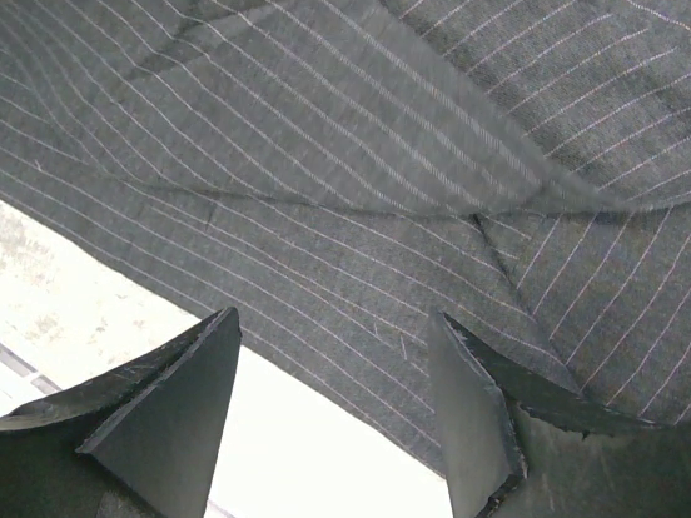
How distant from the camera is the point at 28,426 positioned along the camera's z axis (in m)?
0.063

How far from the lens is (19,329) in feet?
0.992

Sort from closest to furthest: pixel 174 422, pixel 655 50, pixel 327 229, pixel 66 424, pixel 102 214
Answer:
pixel 66 424
pixel 174 422
pixel 655 50
pixel 327 229
pixel 102 214

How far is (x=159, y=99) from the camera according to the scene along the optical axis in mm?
250

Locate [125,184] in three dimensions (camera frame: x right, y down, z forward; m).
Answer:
(-0.119, -0.040, 0.265)

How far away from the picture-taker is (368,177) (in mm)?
226

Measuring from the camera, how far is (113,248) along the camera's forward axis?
0.273 meters

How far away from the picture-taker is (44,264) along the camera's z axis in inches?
11.46

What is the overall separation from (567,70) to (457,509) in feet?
0.563

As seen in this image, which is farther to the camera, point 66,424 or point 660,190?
point 660,190

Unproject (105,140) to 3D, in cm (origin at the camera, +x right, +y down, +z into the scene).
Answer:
(-12.9, -6.4, 26.4)

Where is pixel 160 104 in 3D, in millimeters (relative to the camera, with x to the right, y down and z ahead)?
(-94, -78, 250)

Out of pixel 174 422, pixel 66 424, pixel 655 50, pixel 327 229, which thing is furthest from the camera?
pixel 327 229

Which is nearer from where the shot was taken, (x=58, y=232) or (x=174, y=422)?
(x=174, y=422)

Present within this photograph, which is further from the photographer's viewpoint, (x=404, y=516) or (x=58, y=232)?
(x=58, y=232)

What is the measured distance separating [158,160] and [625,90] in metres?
0.217

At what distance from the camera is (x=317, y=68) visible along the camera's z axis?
8.80 inches

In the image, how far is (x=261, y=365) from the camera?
263 mm

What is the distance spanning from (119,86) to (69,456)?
241 mm

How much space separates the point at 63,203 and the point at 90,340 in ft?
0.267

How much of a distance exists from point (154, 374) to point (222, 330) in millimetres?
38

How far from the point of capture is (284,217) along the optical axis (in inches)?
9.62

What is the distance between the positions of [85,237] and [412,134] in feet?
0.626
